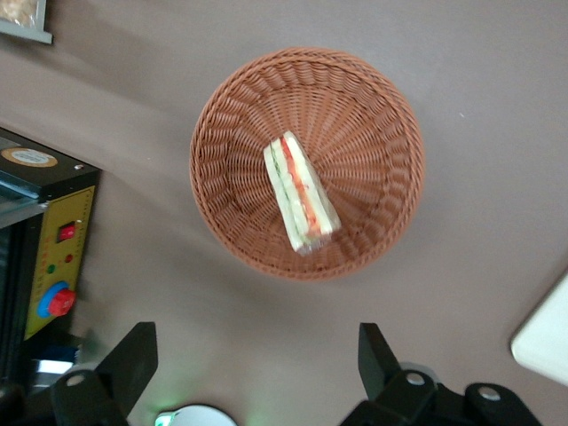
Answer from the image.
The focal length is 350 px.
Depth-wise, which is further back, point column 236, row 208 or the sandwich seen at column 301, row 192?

Point column 236, row 208

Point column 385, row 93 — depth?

15.4 inches

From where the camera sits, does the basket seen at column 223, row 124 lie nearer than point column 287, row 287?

Yes

